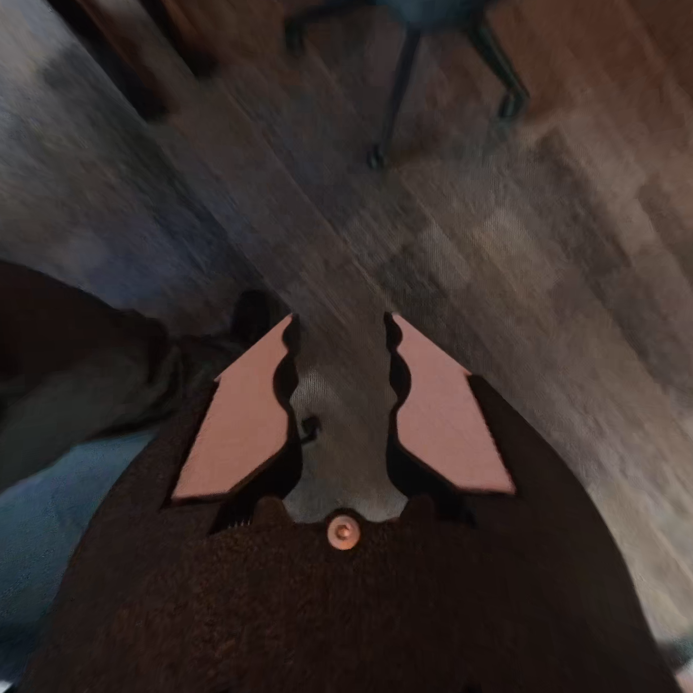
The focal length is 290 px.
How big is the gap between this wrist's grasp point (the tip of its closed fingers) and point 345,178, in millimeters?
836

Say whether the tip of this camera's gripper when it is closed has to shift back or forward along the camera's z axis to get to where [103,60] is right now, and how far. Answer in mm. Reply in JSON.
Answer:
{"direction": "forward", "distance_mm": 627}

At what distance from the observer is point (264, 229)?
855mm

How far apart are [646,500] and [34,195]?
6.955ft

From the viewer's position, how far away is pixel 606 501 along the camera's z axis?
38.00 inches

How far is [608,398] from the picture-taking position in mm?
923

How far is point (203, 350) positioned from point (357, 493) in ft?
2.297

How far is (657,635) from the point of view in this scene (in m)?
1.028

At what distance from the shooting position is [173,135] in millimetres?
824

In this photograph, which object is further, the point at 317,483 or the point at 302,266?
the point at 317,483

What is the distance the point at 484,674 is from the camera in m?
0.038

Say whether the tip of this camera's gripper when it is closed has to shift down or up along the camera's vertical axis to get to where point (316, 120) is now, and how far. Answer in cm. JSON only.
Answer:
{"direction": "up", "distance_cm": 62.7}

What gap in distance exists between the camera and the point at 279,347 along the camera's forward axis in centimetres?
10.9

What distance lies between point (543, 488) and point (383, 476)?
96.7 centimetres

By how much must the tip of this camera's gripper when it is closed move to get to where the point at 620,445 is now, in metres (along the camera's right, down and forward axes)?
(0.888, 0.334, 0.790)

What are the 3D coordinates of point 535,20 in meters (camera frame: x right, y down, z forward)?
(0.522, -0.900, 0.803)

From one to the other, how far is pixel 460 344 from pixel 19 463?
912mm

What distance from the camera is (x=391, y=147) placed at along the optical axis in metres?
0.834

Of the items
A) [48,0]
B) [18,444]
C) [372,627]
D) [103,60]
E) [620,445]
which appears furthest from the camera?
[620,445]

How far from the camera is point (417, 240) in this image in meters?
0.863

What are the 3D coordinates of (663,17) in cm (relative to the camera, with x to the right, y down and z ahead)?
(87.5, -91.0, 80.3)

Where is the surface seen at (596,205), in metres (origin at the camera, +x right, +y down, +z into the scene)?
(0.736, -0.416, 0.857)

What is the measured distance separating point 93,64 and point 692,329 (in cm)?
191.3

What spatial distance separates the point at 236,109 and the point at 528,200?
2.883 feet

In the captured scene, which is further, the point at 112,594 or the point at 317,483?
the point at 317,483

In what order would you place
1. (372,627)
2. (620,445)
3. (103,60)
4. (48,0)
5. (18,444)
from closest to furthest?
(372,627) → (18,444) → (48,0) → (103,60) → (620,445)

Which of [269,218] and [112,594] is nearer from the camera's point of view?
[112,594]
